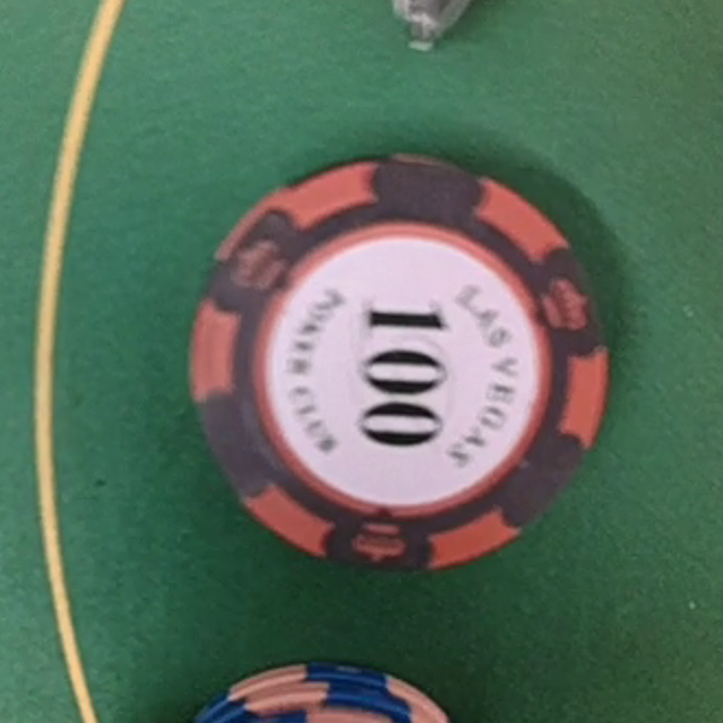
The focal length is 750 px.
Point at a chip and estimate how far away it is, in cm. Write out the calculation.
Pixel: (402, 360)
Opposite edges: (332, 169), (463, 562)
Size in pixels = sqrt((463 - 332)^2 + (562 - 169)^2) = 414 px
True size: about 4.0 cm
Distance from the camera = focal length * true size / size in pixels = 750 * 4.0 / 414 = 7.2 cm
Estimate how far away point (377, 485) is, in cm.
7.1
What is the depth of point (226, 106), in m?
0.078
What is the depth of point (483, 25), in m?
0.075
